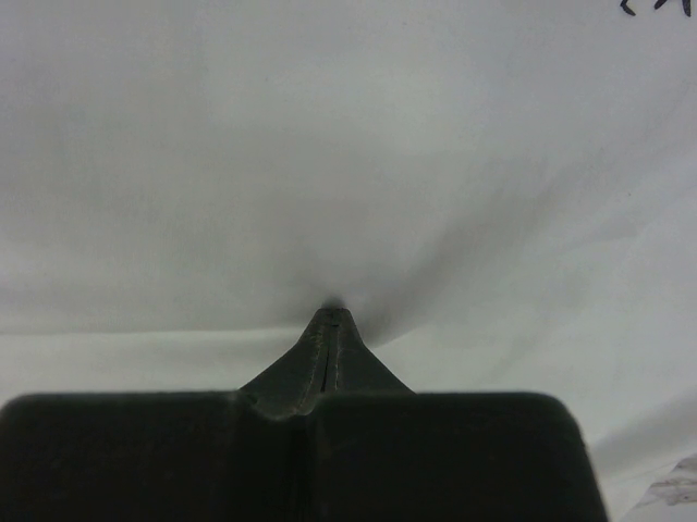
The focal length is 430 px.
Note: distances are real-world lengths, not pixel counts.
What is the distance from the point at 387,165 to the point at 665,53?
0.08m

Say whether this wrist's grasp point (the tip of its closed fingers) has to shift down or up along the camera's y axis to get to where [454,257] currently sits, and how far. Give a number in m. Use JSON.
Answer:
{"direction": "up", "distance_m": 0.022}

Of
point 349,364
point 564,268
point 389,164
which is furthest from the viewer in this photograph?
point 564,268

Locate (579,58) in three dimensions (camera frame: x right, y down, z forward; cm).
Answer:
(5.8, -5.2, 10.7)

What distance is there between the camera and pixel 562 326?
0.528 ft

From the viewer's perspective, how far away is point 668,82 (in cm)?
11.2

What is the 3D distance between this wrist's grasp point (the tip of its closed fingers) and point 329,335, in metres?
0.03

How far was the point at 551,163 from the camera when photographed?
4.83 inches

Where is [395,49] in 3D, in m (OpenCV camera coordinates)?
(0.011, -0.052, 0.103)

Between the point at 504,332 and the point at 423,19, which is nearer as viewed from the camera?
the point at 423,19

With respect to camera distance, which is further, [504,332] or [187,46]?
[504,332]

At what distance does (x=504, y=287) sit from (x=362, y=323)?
51 millimetres

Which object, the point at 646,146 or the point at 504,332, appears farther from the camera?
the point at 504,332

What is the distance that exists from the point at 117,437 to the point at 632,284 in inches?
6.62

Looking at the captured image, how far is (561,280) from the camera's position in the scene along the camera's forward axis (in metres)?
0.15

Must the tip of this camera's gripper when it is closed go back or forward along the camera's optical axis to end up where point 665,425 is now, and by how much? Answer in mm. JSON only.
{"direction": "forward", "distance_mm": 58}

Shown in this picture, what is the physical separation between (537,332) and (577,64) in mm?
95

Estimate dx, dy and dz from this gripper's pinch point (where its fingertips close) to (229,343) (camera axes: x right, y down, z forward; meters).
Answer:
(-0.038, 0.009, 0.005)

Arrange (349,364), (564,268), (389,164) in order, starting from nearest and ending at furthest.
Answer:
1. (349,364)
2. (389,164)
3. (564,268)

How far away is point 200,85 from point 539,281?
12.2cm

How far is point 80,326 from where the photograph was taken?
145 millimetres

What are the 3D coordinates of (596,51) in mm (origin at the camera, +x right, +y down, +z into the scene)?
(62, -53, 106)

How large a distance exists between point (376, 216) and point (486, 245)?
38mm

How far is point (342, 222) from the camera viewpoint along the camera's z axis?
12.9 centimetres

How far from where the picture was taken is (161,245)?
12.9 centimetres

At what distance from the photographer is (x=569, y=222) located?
13.4 centimetres

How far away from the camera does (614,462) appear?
22.5 centimetres
